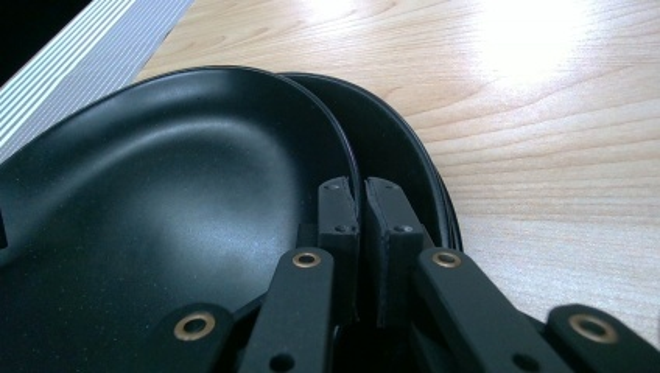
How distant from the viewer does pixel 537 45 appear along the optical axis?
18.6cm

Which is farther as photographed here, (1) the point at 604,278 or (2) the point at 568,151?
(2) the point at 568,151

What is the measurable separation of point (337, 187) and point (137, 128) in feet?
0.534

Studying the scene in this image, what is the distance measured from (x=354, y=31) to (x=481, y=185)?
16.4cm

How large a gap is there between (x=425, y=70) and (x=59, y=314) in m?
0.231

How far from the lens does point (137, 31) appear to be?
42.5cm

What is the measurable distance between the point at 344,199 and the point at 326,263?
2.6 cm

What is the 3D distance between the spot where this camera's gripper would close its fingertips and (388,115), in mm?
40

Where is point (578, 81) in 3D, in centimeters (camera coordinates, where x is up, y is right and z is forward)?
(5.2, 12.2, 16.5)

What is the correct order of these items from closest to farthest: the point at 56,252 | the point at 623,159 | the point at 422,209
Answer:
1. the point at 422,209
2. the point at 623,159
3. the point at 56,252

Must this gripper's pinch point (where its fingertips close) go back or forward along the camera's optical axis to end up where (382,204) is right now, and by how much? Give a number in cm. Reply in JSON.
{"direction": "back", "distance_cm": 2.6}

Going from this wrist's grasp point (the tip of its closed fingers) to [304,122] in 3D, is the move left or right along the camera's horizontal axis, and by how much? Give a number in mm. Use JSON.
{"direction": "left", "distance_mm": 21}

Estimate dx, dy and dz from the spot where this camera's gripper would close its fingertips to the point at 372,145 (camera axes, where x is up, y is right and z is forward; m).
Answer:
(0.023, 0.008, 0.020)

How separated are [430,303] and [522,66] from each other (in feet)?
0.559

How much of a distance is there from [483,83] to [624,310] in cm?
12.3

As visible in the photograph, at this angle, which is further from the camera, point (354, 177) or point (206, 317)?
point (354, 177)

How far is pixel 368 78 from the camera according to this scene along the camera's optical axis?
22.1 centimetres

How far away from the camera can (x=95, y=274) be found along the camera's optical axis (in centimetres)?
16.8

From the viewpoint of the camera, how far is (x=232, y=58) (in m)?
0.299

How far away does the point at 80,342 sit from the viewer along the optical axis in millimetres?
141

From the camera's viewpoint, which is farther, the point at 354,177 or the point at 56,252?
the point at 56,252

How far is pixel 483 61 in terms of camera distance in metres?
0.194

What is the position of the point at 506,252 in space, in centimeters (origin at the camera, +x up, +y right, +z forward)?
(-2.6, 7.0, 13.3)

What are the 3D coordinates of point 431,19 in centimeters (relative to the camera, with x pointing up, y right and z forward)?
(11.5, 7.0, 23.1)

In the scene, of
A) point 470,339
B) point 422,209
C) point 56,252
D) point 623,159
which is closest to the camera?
point 470,339

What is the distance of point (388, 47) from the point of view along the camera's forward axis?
0.231 m

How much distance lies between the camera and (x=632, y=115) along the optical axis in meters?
0.146
